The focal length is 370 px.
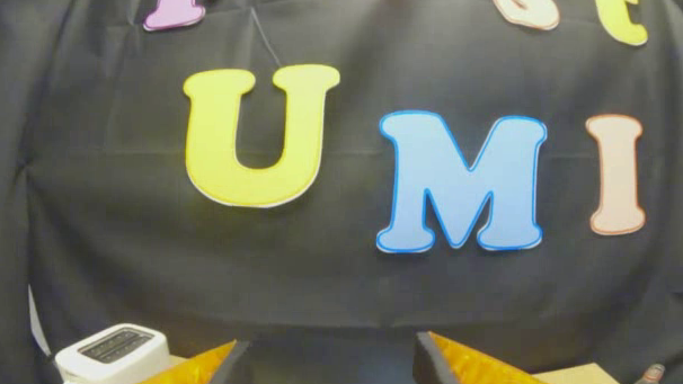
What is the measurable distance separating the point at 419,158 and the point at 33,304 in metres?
1.20

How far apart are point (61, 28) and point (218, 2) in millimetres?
567

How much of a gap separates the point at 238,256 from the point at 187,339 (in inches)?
11.69

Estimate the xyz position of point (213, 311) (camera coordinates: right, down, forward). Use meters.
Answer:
(-0.287, 0.311, 0.742)

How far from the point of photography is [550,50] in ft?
2.23

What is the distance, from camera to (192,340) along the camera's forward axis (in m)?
0.75

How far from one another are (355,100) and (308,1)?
29.2 centimetres

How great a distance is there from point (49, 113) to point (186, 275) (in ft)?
2.18

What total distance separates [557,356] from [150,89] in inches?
48.80

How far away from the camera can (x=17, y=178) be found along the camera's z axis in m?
0.69

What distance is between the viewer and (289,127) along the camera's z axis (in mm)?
714

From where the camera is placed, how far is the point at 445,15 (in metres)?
0.69

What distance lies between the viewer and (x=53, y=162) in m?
0.75

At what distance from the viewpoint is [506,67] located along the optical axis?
690 mm

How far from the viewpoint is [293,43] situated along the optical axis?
2.340 feet

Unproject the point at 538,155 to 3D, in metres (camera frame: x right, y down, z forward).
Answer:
(0.427, -0.085, 0.695)

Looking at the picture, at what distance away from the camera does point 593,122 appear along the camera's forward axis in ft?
2.22

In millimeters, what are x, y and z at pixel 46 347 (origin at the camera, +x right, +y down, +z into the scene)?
(-938, 585, 761)
